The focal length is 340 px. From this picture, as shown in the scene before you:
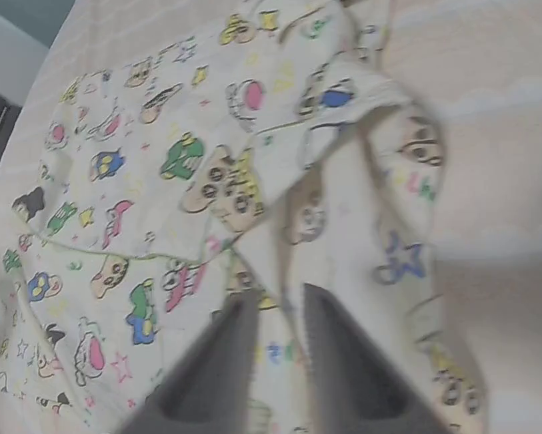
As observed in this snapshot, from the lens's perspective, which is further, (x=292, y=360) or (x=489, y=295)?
(x=292, y=360)

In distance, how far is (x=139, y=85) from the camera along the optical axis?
36.3 cm

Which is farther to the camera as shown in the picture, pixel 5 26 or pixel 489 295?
pixel 5 26

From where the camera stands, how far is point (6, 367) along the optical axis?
0.370m

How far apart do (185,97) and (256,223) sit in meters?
0.164

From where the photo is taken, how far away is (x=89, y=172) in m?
0.361

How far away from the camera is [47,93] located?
601 mm

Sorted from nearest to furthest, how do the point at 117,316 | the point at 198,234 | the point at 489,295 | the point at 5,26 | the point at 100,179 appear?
the point at 489,295
the point at 198,234
the point at 117,316
the point at 100,179
the point at 5,26

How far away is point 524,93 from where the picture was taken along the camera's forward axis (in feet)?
0.503

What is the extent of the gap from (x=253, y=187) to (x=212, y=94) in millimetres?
145

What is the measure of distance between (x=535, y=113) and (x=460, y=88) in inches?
1.77

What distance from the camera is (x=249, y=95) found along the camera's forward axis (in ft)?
0.875

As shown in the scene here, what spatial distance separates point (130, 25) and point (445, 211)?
513 millimetres

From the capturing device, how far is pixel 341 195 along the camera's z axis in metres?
0.166

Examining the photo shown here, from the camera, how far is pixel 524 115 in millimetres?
152

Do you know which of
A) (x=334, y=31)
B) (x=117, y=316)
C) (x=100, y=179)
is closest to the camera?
(x=334, y=31)

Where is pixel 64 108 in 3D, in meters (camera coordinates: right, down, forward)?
(-0.321, -0.149, 0.464)

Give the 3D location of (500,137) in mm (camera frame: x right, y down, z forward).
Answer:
(122, -35, 159)

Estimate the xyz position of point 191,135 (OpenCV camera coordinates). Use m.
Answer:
(-0.069, -0.067, 0.287)

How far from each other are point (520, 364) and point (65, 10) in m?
2.314

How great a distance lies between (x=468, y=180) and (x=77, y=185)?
1.269ft

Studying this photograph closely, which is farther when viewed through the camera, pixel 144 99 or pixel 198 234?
pixel 144 99

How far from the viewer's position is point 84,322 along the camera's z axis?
298 millimetres
